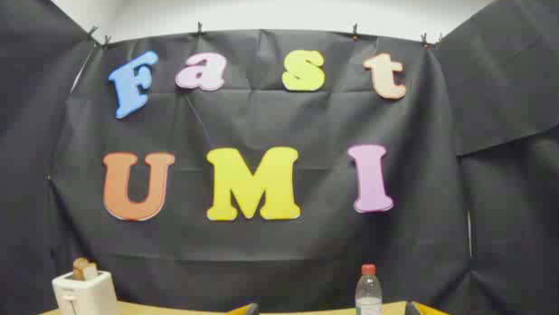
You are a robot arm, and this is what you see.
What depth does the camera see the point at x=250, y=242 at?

103.4 cm.

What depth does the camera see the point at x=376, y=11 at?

147.2 cm.

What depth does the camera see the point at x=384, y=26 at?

138.8 cm.

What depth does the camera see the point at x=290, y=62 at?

126.5 cm.

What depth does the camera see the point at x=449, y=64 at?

114.8 cm.

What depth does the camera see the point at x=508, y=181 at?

80.7 cm.

